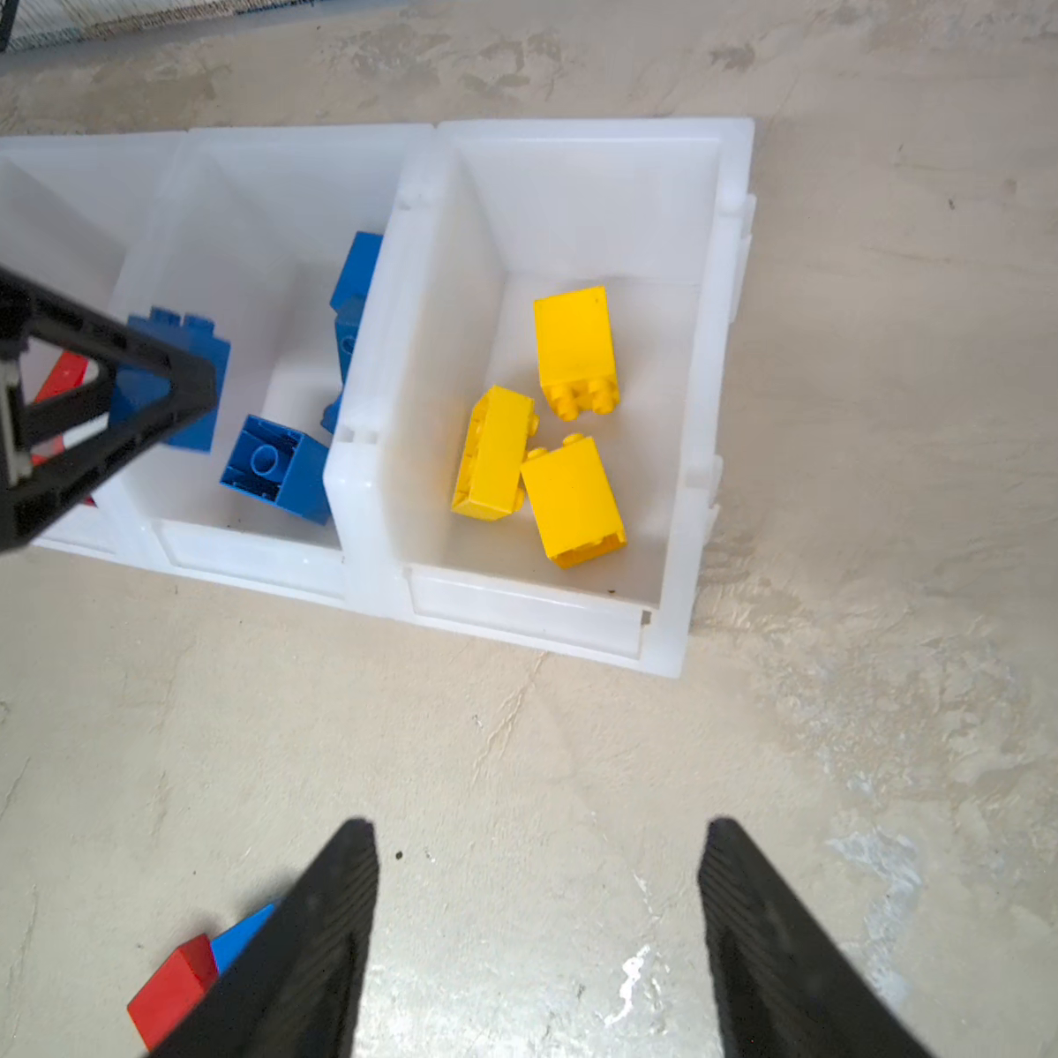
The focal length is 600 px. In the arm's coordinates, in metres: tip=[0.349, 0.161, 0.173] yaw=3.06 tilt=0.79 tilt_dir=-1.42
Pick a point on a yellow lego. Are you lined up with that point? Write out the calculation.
Yellow lego: at (575, 509)
Going straight down, the gripper lands at: (622, 771)
Gap right in the picture ≈ -0.012 m
Gap up in the picture ≈ 0.094 m
Picture right, in the arm's axes = (cos(yaw), sin(yaw)) = (cos(3.06), sin(3.06)) = (-0.997, 0.082)
Picture up, in the arm's axes = (-sin(yaw), cos(yaw)) = (-0.082, -0.997)
Move = gap right * picture right + gap up * picture up = -0.012 * (-0.997, 0.082) + 0.094 * (-0.082, -0.997) = (0.004, -0.095) m
Target = tip + move = (0.349, 0.161) + (0.004, -0.095) = (0.353, 0.066) m
Length of the move = sqrt(0.004^2 + (-0.095)^2) = 0.095 m
Lined up (within 0.02 m)? 0.095 >= 0.02, so no
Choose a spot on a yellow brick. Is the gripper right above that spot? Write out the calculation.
Yellow brick: at (505, 421)
Going straight down, the gripper lands at: (622, 771)
Gap right in the picture ≈ -0.040 m
Gap up in the picture ≈ 0.132 m
Picture right, in the arm's axes = (cos(yaw), sin(yaw)) = (cos(3.06), sin(3.06)) = (-0.997, 0.082)
Picture up, in the arm's axes = (-sin(yaw), cos(yaw)) = (-0.082, -0.997)
Move = gap right * picture right + gap up * picture up = -0.040 * (-0.997, 0.082) + 0.132 * (-0.082, -0.997) = (0.029, -0.135) m
Target = tip + move = (0.349, 0.161) + (0.029, -0.135) = (0.378, 0.026) m
Length of the move = sqrt(0.029^2 + (-0.135)^2) = 0.138 m
Lined up (within 0.02 m)? 0.138 >= 0.02, so no
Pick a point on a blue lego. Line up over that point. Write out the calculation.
Blue lego: at (275, 468)
Going straight down, the gripper lands at: (622, 771)
Gap right in the picture ≈ -0.144 m
Gap up in the picture ≈ 0.120 m
Picture right, in the arm's axes = (cos(yaw), sin(yaw)) = (cos(3.06), sin(3.06)) = (-0.997, 0.082)
Picture up, in the arm's axes = (-sin(yaw), cos(yaw)) = (-0.082, -0.997)
Move = gap right * picture right + gap up * picture up = -0.144 * (-0.997, 0.082) + 0.120 * (-0.082, -0.997) = (0.134, -0.131) m
Target = tip + move = (0.349, 0.161) + (0.134, -0.131) = (0.483, 0.030) m
Length of the move = sqrt(0.134^2 + (-0.131)^2) = 0.187 m
Lined up before the move (within 0.02 m)? 0.187 >= 0.02, so no
